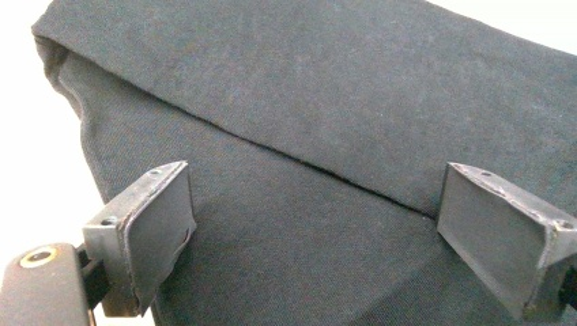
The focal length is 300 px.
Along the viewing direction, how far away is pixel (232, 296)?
8.1 centimeters from the camera.
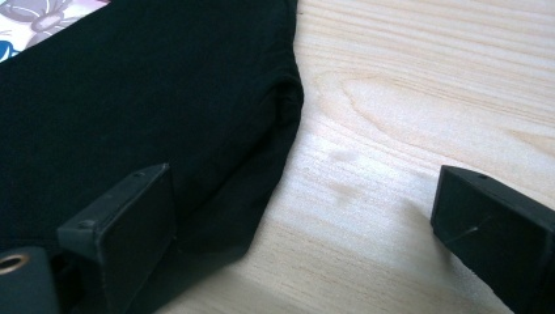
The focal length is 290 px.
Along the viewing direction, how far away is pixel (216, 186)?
9.3 centimeters from the camera.
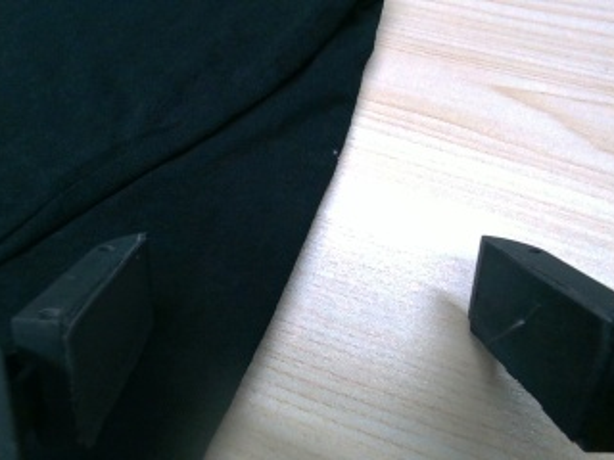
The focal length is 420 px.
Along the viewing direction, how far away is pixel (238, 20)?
15.4 centimeters from the camera.
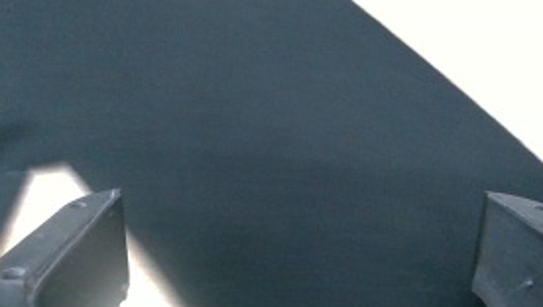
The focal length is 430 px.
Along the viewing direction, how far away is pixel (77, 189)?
13.9 centimeters from the camera.
